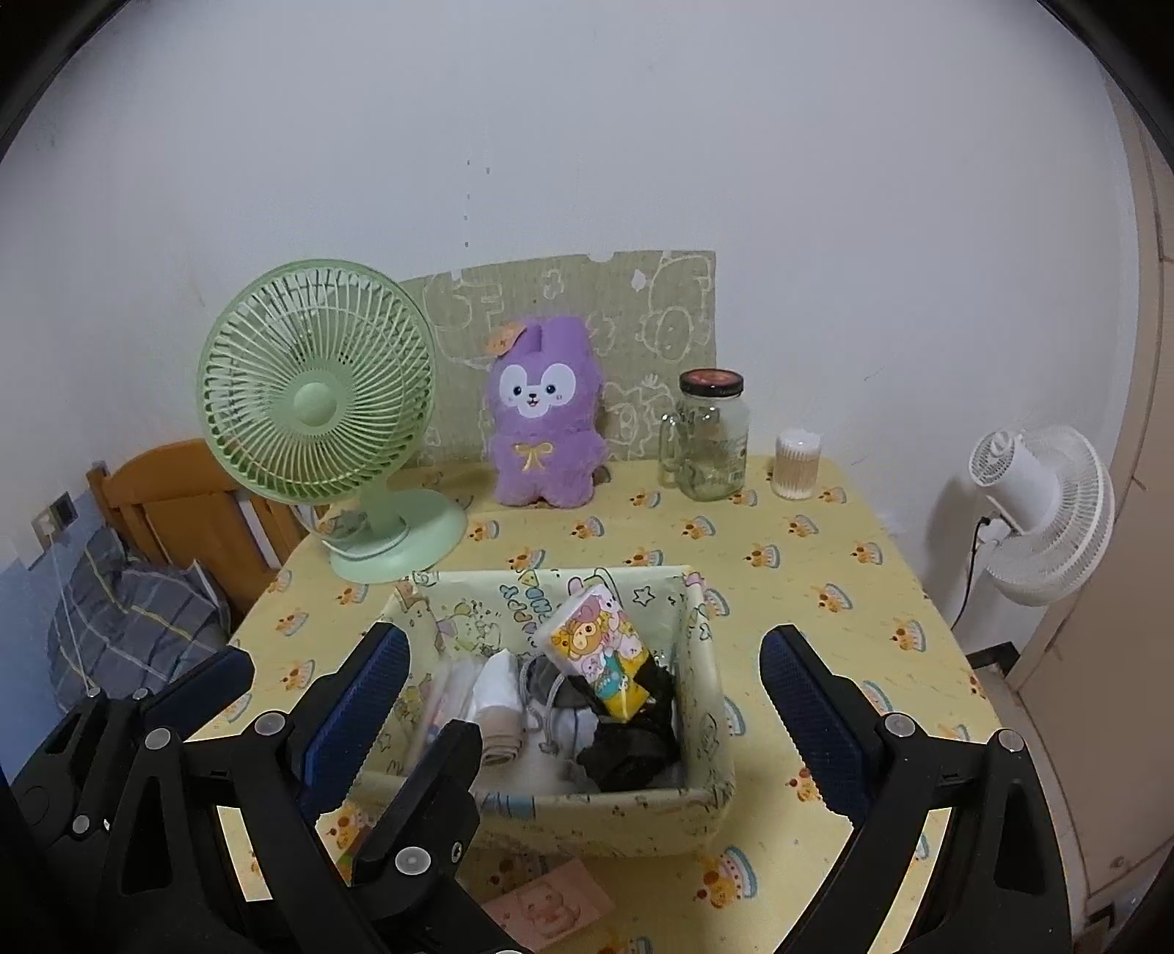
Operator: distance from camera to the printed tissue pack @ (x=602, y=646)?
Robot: 0.239 m
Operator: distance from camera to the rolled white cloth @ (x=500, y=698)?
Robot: 0.253 m
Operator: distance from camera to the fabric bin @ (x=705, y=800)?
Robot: 0.145 m
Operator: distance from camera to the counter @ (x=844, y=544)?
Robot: 0.410 m
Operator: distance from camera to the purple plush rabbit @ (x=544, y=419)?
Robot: 0.484 m
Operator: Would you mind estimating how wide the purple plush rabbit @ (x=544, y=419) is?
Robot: 0.130 m
